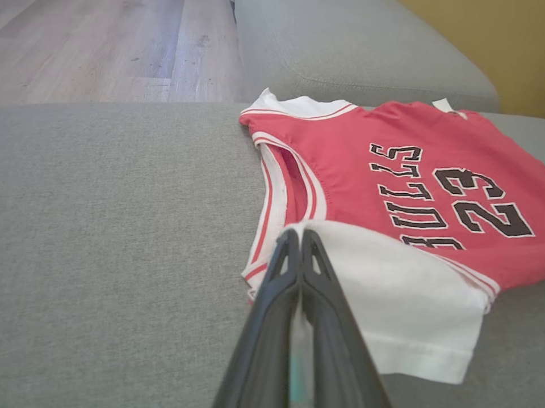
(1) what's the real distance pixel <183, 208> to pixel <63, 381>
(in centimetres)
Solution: 13.3 cm
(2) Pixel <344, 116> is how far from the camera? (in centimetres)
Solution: 35.0 cm
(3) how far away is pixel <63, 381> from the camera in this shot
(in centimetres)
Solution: 15.5 cm
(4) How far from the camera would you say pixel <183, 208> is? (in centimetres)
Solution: 23.7 cm
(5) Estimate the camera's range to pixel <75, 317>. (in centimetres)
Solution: 17.7 cm
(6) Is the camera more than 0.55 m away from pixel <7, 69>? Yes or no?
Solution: Yes
